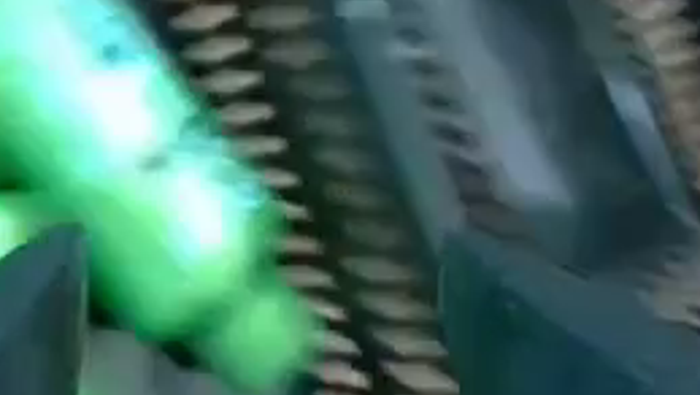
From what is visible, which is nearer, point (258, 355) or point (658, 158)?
point (258, 355)

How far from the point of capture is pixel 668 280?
23.0 cm

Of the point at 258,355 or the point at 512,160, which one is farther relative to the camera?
the point at 512,160

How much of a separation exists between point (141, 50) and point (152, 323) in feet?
0.156

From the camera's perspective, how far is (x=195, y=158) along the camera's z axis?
0.151 metres

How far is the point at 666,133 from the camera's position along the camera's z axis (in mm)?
262

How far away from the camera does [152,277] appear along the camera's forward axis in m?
0.147

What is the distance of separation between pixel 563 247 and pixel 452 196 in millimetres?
85

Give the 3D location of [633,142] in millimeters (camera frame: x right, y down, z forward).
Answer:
(75, -16, 253)

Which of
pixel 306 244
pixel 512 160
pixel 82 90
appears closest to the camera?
pixel 82 90

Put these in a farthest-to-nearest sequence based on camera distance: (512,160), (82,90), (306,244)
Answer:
(512,160)
(306,244)
(82,90)

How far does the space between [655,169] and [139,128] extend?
0.528ft

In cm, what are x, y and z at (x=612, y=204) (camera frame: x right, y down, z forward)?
(6.7, 0.1, 24.6)

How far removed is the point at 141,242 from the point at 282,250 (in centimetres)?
3.9

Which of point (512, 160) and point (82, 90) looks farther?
point (512, 160)

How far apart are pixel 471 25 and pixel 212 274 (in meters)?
0.109

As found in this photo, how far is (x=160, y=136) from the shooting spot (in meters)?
0.148

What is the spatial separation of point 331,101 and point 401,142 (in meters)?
0.014

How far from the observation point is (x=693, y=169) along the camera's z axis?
0.852ft

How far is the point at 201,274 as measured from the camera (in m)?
0.149

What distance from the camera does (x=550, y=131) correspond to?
23.6cm

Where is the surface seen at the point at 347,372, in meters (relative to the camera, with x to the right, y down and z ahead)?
(-0.001, 0.034, 0.181)

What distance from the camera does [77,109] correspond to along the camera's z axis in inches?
5.55
